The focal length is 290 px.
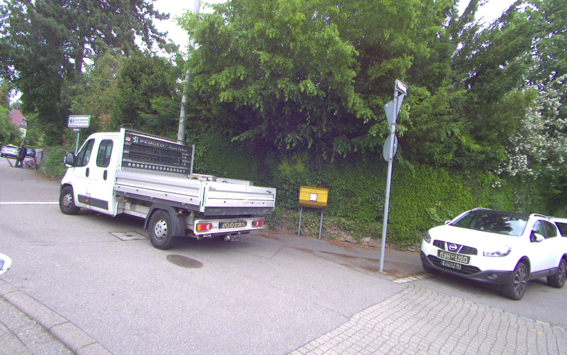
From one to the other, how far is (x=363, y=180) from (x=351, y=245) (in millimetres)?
1951

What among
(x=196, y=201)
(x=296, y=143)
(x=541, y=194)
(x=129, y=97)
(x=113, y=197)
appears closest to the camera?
(x=196, y=201)

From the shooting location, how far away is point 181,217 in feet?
17.5

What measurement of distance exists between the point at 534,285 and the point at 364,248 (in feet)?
13.0

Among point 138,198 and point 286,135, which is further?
point 286,135

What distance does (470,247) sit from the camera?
5472 millimetres

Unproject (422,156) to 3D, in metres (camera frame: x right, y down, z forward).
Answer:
(4.13, -0.82, 8.73)

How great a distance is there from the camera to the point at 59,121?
1773 cm

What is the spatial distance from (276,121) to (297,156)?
4.56ft

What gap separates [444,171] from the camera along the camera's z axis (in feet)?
29.6

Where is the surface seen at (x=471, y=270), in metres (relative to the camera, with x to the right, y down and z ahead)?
(3.54, 1.55, 5.53)

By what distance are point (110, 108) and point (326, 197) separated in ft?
32.7

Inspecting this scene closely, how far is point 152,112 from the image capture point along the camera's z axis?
10.9 meters

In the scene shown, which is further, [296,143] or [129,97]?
[129,97]

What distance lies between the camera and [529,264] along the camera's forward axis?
5.57m

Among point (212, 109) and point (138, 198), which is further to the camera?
point (212, 109)

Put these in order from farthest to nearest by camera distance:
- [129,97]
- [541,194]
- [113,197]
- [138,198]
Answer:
[541,194] > [129,97] > [113,197] > [138,198]

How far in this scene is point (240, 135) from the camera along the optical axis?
9.29m

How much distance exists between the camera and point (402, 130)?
6.69m

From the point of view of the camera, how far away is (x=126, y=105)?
10467 millimetres

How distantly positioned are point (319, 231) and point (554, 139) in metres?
9.47

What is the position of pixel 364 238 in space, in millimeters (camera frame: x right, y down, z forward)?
(2468, 1581, 9033)

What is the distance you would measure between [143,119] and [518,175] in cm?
1371
